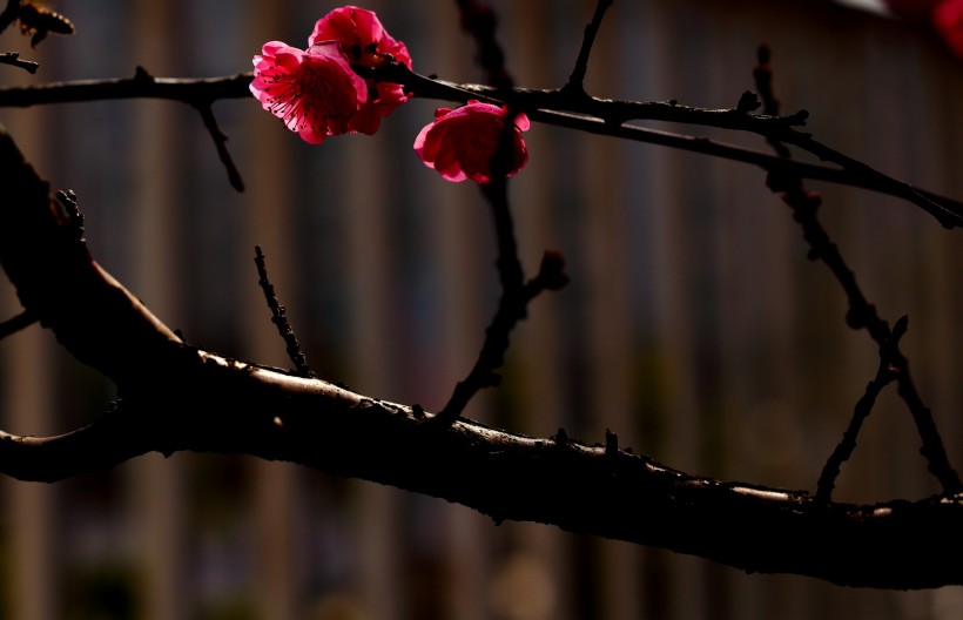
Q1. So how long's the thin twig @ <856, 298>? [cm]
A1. 11.2

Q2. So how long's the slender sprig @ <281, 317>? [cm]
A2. 2.9

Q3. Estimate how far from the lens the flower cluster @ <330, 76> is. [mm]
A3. 315

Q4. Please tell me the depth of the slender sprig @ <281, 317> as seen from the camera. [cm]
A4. 31.0

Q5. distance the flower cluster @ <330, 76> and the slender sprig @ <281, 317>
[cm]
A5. 5.2

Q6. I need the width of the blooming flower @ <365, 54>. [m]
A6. 0.025

